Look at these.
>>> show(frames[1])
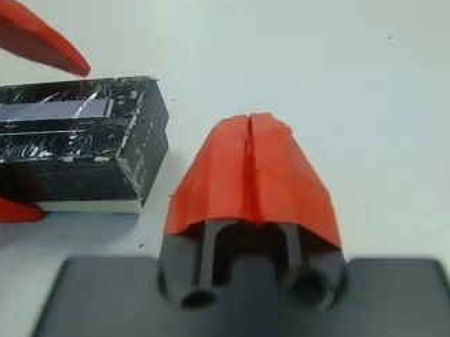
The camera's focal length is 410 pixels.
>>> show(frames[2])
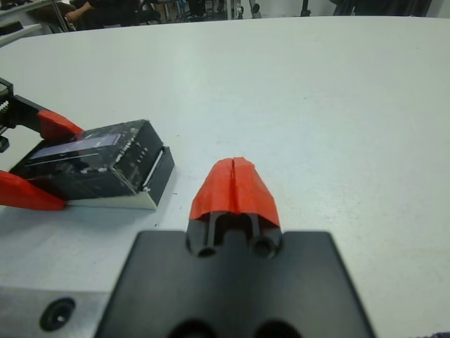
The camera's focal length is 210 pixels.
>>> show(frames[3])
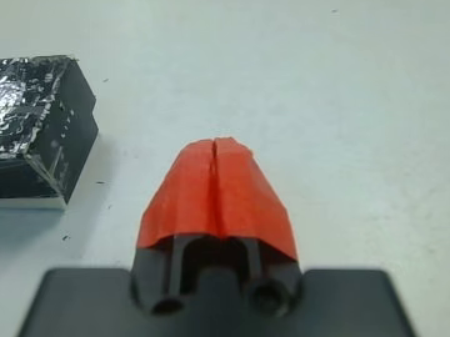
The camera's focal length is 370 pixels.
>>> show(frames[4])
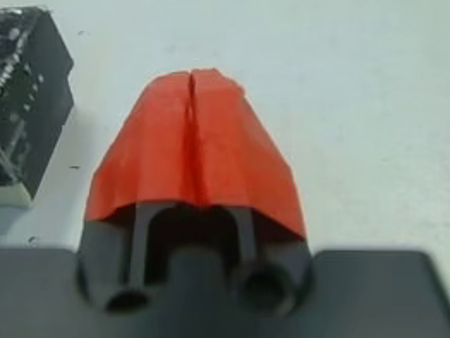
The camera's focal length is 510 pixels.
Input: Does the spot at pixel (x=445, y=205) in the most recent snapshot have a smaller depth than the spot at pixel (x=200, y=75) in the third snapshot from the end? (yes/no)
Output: Yes
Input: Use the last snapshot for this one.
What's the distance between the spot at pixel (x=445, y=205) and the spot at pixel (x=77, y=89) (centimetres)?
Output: 11.7 cm
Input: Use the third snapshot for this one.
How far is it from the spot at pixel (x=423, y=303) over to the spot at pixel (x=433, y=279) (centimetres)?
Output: 1.0 cm
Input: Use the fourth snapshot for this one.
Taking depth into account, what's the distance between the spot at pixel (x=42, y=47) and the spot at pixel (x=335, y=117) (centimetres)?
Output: 8.9 cm
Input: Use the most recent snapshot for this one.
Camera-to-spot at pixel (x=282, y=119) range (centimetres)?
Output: 15.8 cm
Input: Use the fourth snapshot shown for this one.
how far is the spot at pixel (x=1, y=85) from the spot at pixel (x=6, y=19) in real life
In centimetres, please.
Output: 2.7 cm
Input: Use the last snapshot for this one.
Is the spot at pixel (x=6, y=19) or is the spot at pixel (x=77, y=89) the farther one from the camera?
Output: The spot at pixel (x=77, y=89)
